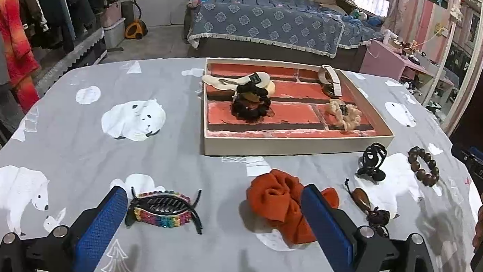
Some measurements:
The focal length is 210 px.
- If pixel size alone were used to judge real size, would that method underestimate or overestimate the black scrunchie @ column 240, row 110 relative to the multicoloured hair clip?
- underestimate
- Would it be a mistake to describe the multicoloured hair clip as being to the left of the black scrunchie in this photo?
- no
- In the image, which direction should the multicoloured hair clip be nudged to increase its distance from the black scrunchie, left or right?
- left
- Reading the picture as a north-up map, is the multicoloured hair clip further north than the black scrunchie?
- no
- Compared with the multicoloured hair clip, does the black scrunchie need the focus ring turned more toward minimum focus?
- no
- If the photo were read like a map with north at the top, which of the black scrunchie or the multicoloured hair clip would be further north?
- the black scrunchie
